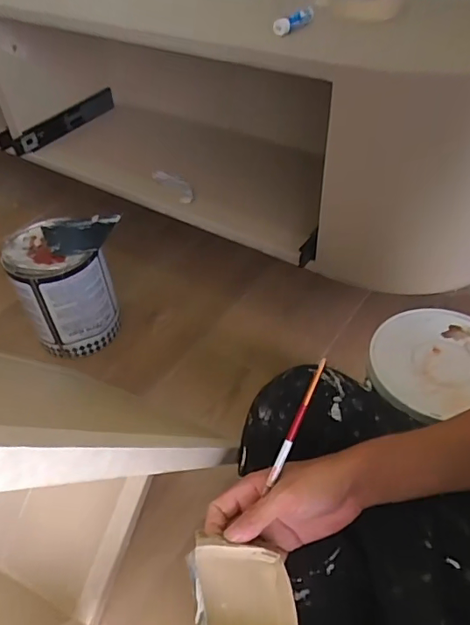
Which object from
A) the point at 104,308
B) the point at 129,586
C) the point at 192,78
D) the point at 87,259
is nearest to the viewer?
the point at 129,586

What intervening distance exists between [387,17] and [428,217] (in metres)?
0.276

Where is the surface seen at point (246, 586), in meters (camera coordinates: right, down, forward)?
(0.009, 0.227, 0.414)

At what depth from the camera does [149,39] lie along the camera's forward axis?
0.690 metres

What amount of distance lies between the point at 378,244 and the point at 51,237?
0.532 metres

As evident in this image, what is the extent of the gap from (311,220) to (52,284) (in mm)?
462

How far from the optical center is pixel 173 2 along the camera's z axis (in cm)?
87.6

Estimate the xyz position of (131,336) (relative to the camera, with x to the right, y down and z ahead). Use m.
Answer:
(-0.209, 0.049, 1.001)

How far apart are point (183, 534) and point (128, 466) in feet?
1.389

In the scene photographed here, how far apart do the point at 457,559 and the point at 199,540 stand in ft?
0.837

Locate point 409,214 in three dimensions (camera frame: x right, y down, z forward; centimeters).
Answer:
(23.1, -13.0, 68.2)

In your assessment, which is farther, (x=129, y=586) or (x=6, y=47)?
(x=6, y=47)

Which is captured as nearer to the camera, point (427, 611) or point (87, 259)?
point (427, 611)

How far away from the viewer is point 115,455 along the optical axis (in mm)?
297

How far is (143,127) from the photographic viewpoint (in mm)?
1092

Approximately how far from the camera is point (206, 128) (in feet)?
3.475

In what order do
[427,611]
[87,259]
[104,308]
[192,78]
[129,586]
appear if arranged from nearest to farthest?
[427,611]
[129,586]
[87,259]
[104,308]
[192,78]

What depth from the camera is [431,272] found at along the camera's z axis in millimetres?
736

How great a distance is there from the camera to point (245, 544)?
431 mm

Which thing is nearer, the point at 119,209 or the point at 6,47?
the point at 6,47

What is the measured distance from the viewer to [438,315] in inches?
26.70

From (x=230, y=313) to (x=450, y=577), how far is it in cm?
57.7

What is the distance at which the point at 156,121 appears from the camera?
42.90 inches
